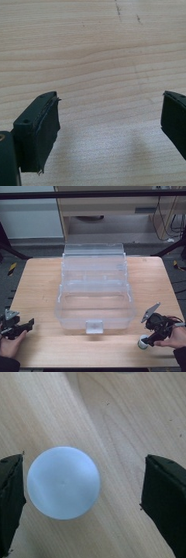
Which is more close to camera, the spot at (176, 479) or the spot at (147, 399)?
The spot at (176, 479).

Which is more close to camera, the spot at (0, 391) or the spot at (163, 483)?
The spot at (163, 483).

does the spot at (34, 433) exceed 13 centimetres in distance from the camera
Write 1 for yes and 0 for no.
1

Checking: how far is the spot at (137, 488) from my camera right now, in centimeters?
18.4 centimetres.

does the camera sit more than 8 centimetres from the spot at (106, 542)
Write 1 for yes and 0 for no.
1

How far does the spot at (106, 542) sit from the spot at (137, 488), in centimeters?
4.9 centimetres.

